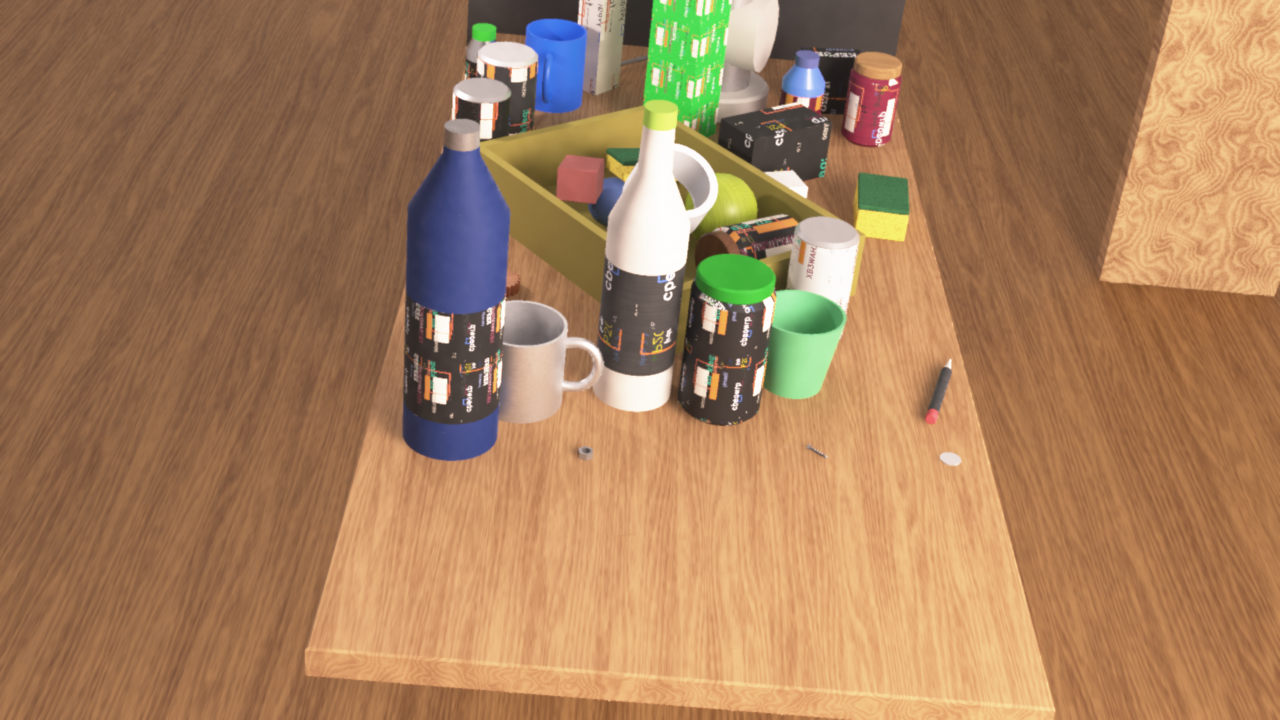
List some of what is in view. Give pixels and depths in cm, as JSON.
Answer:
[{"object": "jar", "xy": [872, 99], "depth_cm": 221.1}, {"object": "bottle", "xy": [644, 274], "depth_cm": 159.7}]

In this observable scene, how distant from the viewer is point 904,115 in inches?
165.79

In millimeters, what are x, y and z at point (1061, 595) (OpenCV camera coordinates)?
(647, 362, 2674)

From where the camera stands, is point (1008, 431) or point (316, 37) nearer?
point (1008, 431)

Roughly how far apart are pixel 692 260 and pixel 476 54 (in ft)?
1.553

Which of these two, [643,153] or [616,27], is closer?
[643,153]

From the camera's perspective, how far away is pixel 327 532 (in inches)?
104.02

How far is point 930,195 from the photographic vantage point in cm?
384.3

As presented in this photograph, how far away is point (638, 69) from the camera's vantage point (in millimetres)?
2404

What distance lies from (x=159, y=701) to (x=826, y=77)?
120.9 centimetres

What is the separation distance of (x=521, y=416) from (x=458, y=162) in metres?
0.288

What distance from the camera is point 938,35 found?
4.699 metres

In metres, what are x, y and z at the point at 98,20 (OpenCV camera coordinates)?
(-1.324, -0.830, 4.258)

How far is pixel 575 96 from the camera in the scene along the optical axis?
88.87 inches

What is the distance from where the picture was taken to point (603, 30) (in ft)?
7.443

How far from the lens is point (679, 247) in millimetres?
1598

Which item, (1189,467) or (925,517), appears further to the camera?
(1189,467)

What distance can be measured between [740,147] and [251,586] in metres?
0.997
